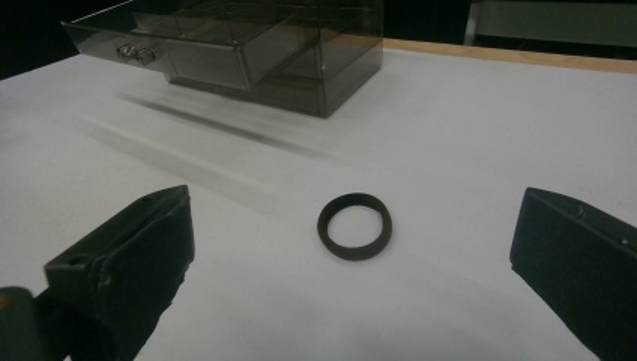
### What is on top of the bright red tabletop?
The tabletop is white, not red

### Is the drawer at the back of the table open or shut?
The drawer is pulled open.

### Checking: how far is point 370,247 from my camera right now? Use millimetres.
189

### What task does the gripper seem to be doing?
Reaching to pick up a ring

